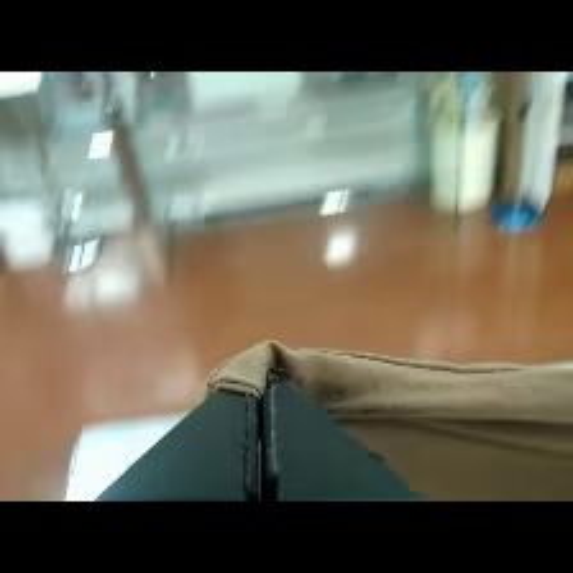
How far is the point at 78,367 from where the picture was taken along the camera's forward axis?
1.103m

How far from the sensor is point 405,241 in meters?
1.303

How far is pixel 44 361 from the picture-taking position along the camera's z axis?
3.692ft

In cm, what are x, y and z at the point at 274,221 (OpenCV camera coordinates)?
(1.9, -17.7, 144.3)

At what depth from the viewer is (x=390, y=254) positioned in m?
1.270

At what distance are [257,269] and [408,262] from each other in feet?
1.012

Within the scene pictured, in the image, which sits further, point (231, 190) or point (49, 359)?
point (231, 190)

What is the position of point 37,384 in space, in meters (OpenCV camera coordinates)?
(-0.403, 0.155, 1.077)

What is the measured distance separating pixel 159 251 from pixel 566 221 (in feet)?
2.890

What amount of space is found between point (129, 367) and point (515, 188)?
37.25 inches

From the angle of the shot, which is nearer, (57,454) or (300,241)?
(57,454)

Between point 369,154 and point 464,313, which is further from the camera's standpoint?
point 369,154

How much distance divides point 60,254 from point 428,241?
0.837 metres

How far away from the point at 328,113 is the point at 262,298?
510mm

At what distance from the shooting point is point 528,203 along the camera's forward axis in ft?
4.479

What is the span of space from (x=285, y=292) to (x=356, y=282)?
5.57 inches

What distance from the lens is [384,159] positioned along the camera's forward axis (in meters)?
1.487

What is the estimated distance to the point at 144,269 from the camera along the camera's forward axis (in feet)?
4.392

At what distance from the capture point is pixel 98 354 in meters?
1.122

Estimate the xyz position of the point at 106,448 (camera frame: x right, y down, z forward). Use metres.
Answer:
(-0.244, 0.232, 0.933)

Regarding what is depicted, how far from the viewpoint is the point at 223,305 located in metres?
1.196
